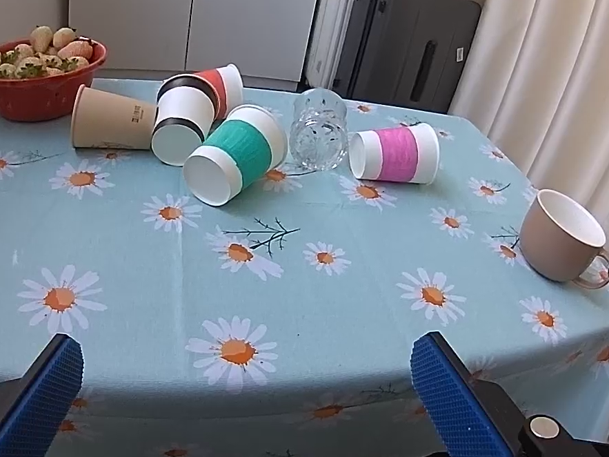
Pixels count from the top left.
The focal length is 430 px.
(1) Sweeping across the picture rightward, which of the green-banded cup at (238,164) or the tan paper cup at (110,117) gets touched last?
Solution: The green-banded cup.
(2) If the green-banded cup at (238,164) and the pink-banded cup at (396,154) exchange spots in this image, where does the pink-banded cup at (396,154) sit relative to the green-banded cup at (238,164), right or left?
Solution: Left.
(3) If I want a cropped picture showing the tan paper cup at (110,117) without the pink-banded cup at (396,154), should I cut from the right or left side?
Solution: Right.
(4) Discarding the one that sits higher in the picture, which of the green-banded cup at (238,164) or the red-banded cup at (221,83) is kept?
Solution: The green-banded cup.
